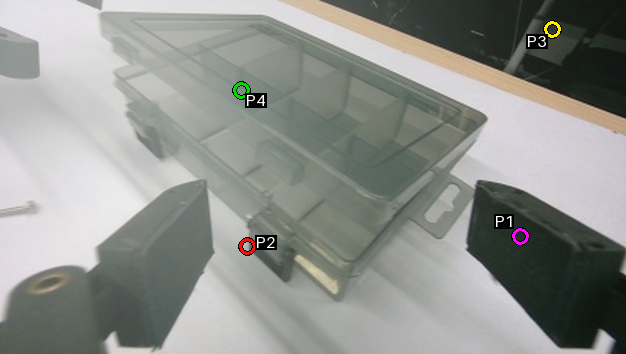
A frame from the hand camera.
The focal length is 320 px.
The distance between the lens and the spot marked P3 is 1.219 m.
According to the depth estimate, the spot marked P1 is 0.076 m from the camera.
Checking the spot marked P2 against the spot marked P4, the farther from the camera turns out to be the spot marked P4.
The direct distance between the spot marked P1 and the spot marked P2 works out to 0.128 m.
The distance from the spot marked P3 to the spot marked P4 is 1.483 m.
